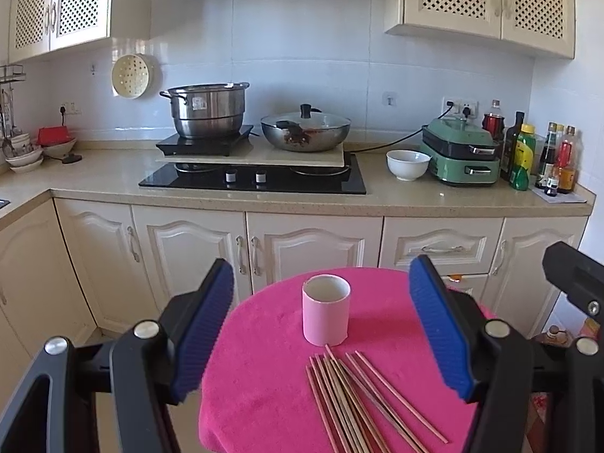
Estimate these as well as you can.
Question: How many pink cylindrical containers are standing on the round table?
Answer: Just one.

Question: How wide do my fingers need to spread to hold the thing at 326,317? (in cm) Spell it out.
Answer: Eight centimetres

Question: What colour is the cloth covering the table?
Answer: The tablecloth is bright pink.

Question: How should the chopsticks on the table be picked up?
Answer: Grip a few at a time around the middle and lift them gently so they don't roll or scatter.

